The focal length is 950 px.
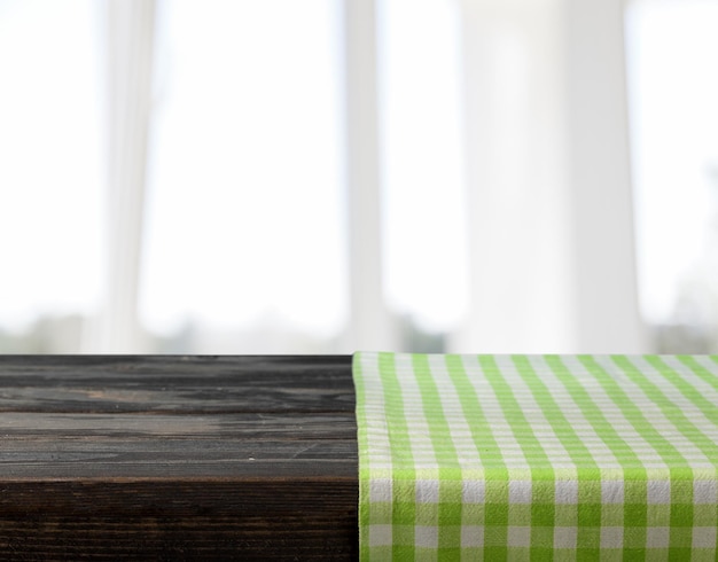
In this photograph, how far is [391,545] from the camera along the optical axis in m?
0.50

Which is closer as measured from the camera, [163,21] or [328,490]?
[328,490]

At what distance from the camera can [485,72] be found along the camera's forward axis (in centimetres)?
289

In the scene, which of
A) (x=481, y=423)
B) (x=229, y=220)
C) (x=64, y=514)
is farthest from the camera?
(x=229, y=220)

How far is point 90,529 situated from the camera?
489mm

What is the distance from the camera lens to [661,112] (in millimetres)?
2812

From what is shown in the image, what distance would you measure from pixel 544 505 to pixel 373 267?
2.31 metres

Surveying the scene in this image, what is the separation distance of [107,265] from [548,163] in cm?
134

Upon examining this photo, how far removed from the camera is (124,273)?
275 centimetres

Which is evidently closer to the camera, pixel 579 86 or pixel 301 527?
pixel 301 527

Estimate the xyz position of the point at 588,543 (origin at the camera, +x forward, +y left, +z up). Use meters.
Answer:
(0.50, -0.12, -0.14)

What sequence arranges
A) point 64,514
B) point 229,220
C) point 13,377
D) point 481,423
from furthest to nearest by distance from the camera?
point 229,220
point 13,377
point 481,423
point 64,514

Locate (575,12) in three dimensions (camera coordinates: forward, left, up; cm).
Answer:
(283, -65, 80)

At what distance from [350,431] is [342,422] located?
0.02 meters

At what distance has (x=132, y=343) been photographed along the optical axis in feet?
9.21

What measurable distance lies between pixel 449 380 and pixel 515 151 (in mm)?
2303

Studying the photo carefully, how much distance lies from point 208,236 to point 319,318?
0.41 m

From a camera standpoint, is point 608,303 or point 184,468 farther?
point 608,303

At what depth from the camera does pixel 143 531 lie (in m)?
0.49

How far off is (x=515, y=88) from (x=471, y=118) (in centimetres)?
19

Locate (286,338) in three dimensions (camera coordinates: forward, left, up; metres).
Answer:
(2.84, 0.22, -0.17)

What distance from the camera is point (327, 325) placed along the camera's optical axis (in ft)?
9.29

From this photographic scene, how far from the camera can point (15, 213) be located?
8.90ft
